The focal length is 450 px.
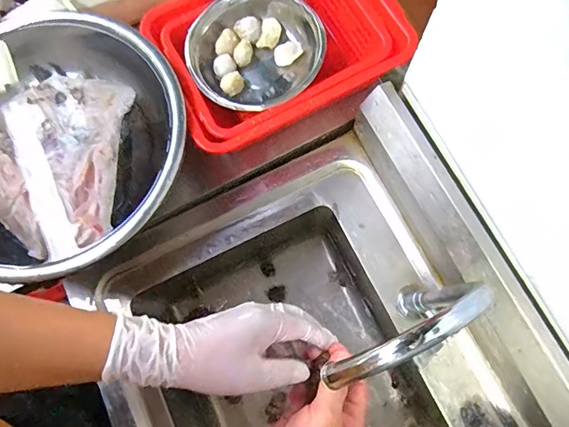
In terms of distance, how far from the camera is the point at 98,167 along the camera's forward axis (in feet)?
1.840

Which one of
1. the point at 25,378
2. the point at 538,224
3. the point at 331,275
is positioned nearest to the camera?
the point at 25,378

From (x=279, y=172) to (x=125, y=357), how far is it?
347mm

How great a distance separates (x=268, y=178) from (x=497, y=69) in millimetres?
318

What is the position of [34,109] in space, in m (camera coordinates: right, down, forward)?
(-0.338, -0.140, 0.595)

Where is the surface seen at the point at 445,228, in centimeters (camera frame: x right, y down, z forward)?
(18.1, 1.6, 50.6)

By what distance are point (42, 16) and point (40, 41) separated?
0.033m

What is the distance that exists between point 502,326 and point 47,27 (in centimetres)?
67.1

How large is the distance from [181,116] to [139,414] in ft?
1.250

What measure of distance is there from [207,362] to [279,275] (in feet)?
1.269

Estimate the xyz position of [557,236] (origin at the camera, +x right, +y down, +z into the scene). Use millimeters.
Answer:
(289, 24, 478)

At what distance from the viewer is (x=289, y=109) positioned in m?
0.543

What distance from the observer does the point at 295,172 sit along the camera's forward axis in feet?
2.101

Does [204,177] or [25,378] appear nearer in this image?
[25,378]

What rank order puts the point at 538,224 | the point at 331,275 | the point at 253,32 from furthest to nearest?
the point at 331,275 > the point at 253,32 > the point at 538,224

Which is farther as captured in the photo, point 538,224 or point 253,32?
point 253,32

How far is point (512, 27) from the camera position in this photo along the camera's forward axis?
16.10 inches

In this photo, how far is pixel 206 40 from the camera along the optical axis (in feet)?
1.998

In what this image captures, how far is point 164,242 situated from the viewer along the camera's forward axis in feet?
2.039

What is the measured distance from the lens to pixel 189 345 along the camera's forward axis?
1.259 ft

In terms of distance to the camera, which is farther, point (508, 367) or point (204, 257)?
point (204, 257)

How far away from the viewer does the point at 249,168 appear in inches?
24.87

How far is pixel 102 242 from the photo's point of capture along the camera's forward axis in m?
0.496
